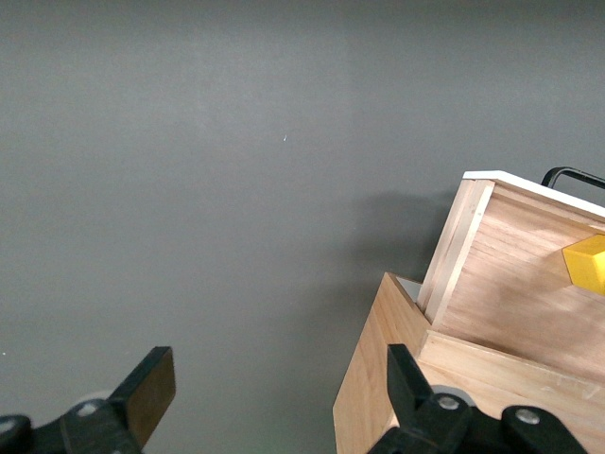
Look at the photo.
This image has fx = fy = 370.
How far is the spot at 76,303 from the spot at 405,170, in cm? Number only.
56.2
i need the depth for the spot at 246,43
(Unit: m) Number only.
0.505
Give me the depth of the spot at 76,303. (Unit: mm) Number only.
591
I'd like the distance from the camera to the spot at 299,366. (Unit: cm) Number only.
61.2
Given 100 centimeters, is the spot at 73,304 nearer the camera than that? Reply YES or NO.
YES
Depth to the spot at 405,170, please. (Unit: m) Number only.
0.541
